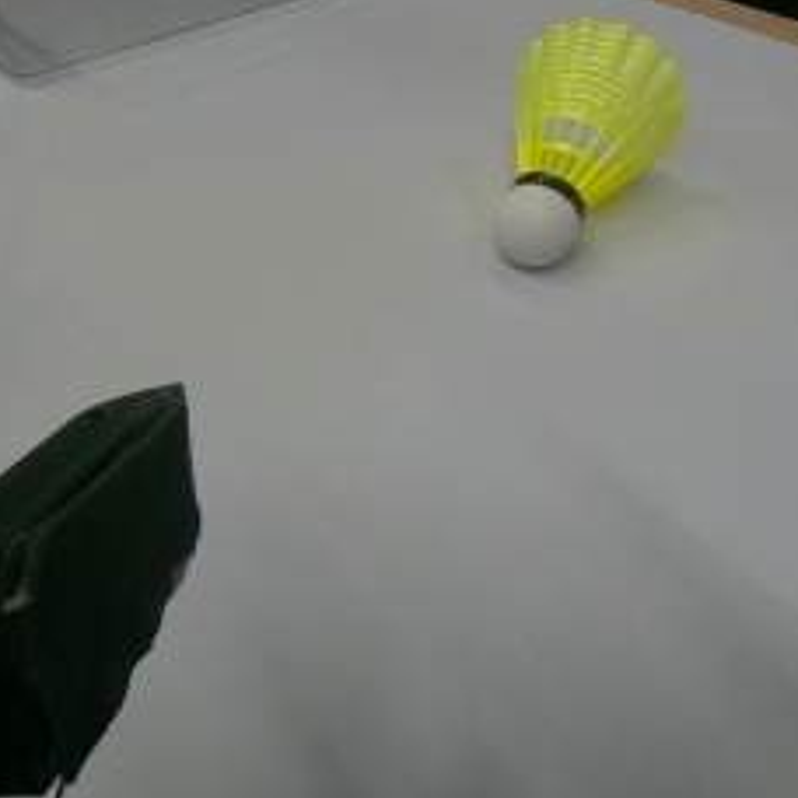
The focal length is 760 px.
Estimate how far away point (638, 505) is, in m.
0.188
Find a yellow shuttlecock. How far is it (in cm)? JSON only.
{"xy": [600, 96], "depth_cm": 25.3}
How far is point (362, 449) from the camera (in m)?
0.200
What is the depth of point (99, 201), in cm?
28.0
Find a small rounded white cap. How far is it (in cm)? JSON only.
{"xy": [540, 218], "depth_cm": 24.0}
